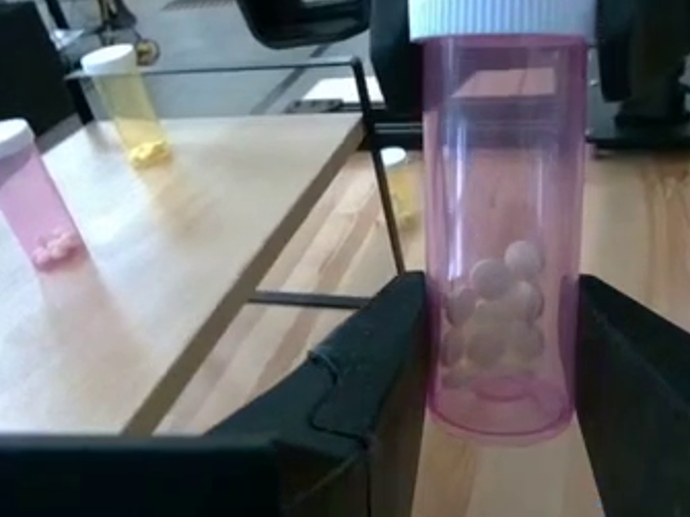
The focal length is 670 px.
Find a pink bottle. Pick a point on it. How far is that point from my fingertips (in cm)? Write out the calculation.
Where the fingertips would meet: pixel (509, 307), depth ~ 11.0 cm
Pink bottle: pixel (505, 27), depth ~ 8.6 cm
Forward = object depth - fingertip depth = 8.6 - 11.0 = -2.4 cm
Right of the fingertips ~ -0.3 cm
Down from the fingertips ~ -4.0 cm
Distance = sqrt(forward**2 + right**2 + down**2) = sqrt((-2.4)**2 + (-0.3)**2 + (-4.0)**2) = 4.7 cm
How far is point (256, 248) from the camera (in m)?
0.282
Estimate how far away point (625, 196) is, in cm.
53.3
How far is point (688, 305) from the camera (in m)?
0.419
